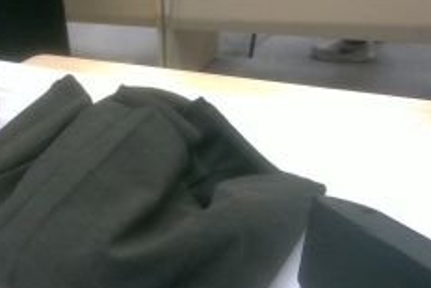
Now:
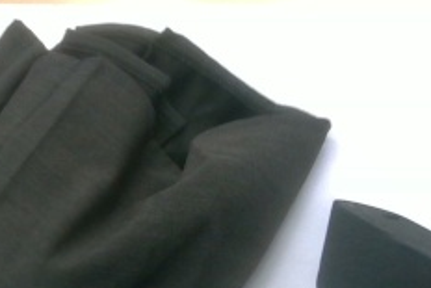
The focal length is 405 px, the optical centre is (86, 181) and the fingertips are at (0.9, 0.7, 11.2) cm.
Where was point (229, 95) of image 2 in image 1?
[243, 158]
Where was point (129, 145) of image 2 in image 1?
[170, 177]
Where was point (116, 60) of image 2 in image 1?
[162, 112]
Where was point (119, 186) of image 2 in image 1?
[159, 208]
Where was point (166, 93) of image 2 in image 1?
[195, 147]
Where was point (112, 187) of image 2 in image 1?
[156, 206]
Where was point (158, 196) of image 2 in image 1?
[196, 214]
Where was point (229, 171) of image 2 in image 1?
[252, 205]
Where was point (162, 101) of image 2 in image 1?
[192, 152]
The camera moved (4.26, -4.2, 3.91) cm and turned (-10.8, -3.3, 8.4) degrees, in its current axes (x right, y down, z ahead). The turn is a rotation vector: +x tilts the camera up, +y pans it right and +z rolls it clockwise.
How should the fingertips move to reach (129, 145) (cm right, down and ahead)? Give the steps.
Same point in image 1: (170, 177)
Lens distortion: small
Without the rotation = (170, 177) rotated by (10.8, 3.3, -8.4) degrees = (190, 85)
Shift in x = 190 − 129 = 61 px
Pixels from centre = 190 − 86 = 104 px
Depth = (focal length × move right − pixels from centre × move ahead) ÷ shift = (405 × 4.26 − 104 × 3.91) ÷ 61 = (1725.3 − 406.64) ÷ 61 = 1318.66 ÷ 61 = 21.6 cm
Right of the camera = (x − centre x) × depth ÷ focal length = (129 − 86) × 21.6 ÷ 405 = 2.3 cm
Down from the camera = (y − centre y) × depth ÷ focal length = (145 − 181) × 21.6 ÷ 405 = -1.9 cm
Offset = (right, down, depth) − fingertips = (2.3, -1.9, 21.6) − (0.9, 0.7, 11.2) = (1.4, -2.6, 10.4) cm
Between the fingers? no
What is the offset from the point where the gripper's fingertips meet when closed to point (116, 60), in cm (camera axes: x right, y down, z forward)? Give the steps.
Same point in image 1: (162, 112)
Lens distortion: small
Without the rotation = (162, 112) rotated by (10.8, 3.3, -8.4) degrees = (174, 16)
Shift in x = 174 − 116 = 58 px
Pixels from centre = 174 − 86 = 88 px
Depth = (focal length × move right − pixels from centre × move ahead) ÷ shift = (405 × 4.26 − 88 × 3.91) ÷ 58 = (1725.3 − 344.08) ÷ 58 = 1381.22 ÷ 58 = 23.8 cm
Right of the camera = (x − centre x) × depth ÷ focal length = (116 − 86) × 23.8 ÷ 405 = 1.8 cm
Down from the camera = (y − centre y) × depth ÷ focal length = (60 − 181) × 23.8 ÷ 405 = -7.1 cm
Offset = (right, down, depth) − fingertips = (1.8, -7.1, 23.8) − (0.9, 0.7, 11.2) = (0.9, -7.8, 12.6) cm
Between the fingers? no
